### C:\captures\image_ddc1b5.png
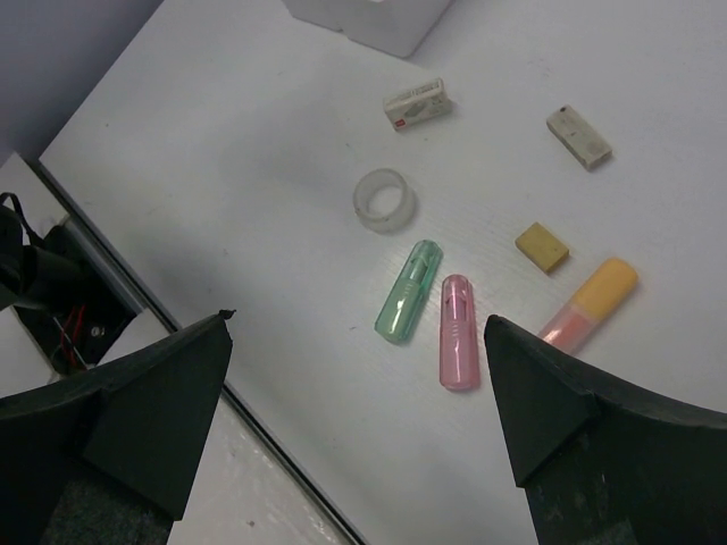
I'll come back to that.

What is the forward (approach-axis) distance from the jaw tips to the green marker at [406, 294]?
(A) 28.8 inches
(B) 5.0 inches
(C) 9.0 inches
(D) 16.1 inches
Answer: (B) 5.0 inches
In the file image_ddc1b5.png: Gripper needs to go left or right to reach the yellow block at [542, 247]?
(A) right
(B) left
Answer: (A) right
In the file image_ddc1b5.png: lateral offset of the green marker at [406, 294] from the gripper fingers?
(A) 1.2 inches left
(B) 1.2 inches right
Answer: (B) 1.2 inches right
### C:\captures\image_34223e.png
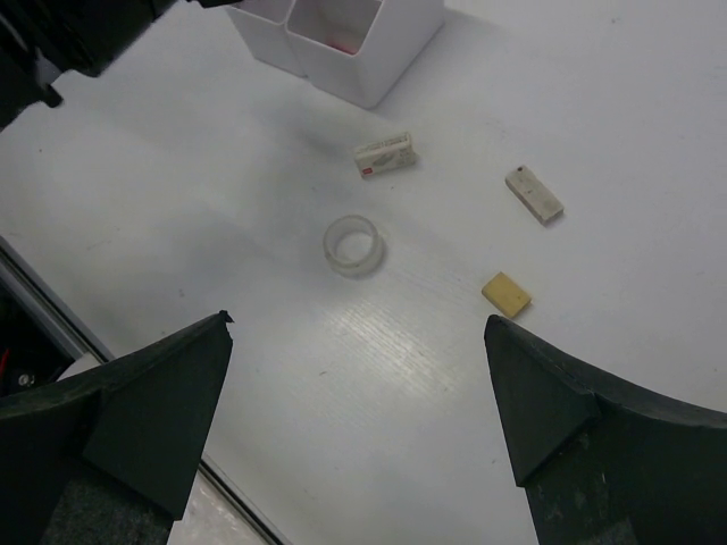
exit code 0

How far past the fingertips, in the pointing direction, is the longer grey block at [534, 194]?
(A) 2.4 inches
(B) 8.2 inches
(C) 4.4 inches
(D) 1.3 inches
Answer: (B) 8.2 inches
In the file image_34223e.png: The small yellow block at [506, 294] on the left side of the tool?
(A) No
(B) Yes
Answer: (A) No
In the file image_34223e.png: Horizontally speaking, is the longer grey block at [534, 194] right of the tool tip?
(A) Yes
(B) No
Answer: (A) Yes
